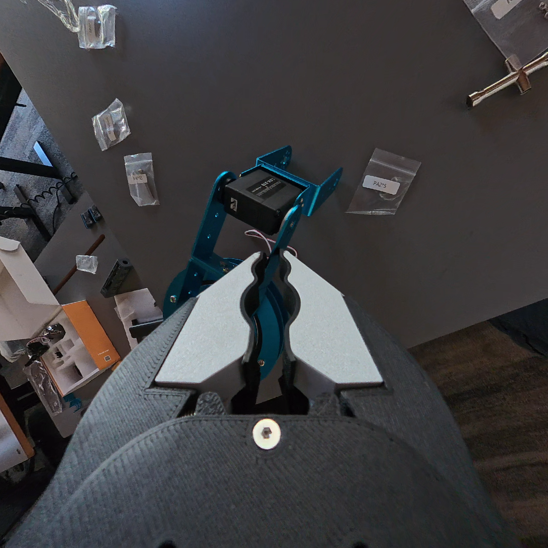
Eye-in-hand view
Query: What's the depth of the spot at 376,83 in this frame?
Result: 19.3 cm
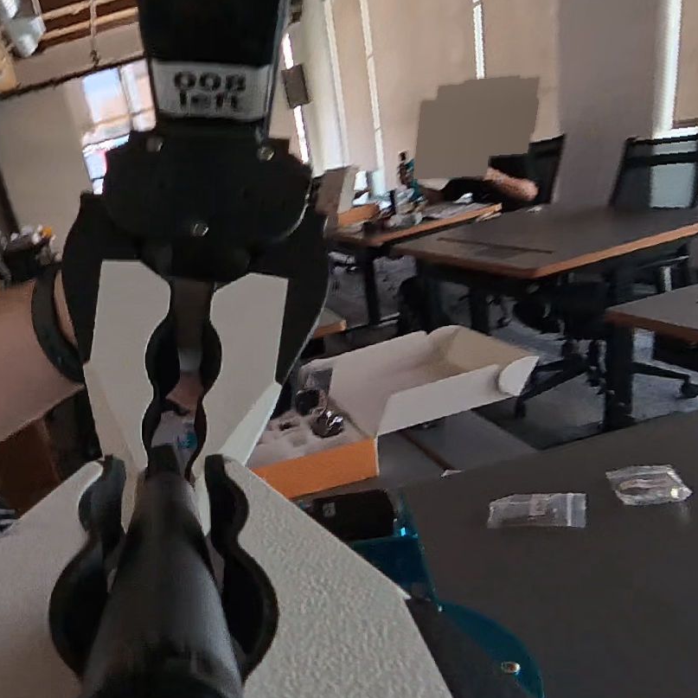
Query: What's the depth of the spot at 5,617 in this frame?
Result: 7.8 cm
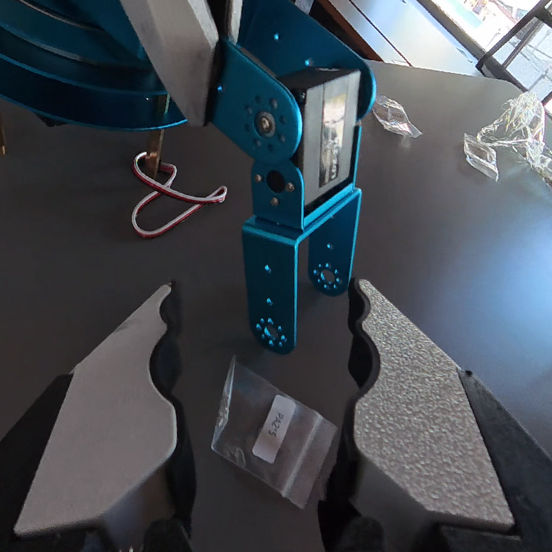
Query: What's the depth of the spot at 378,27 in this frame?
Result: 184.0 cm
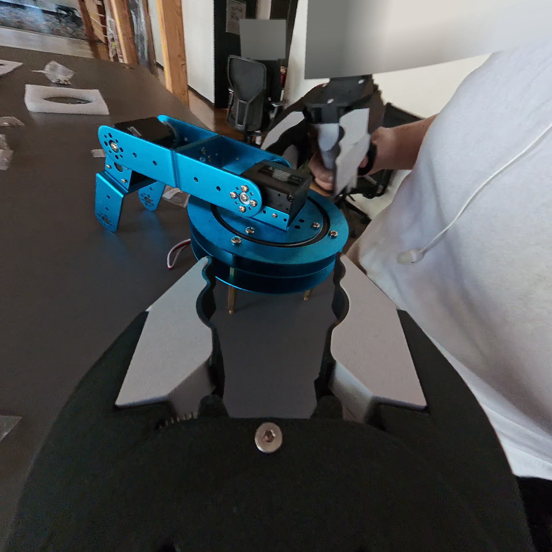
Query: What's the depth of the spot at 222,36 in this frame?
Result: 409.7 cm
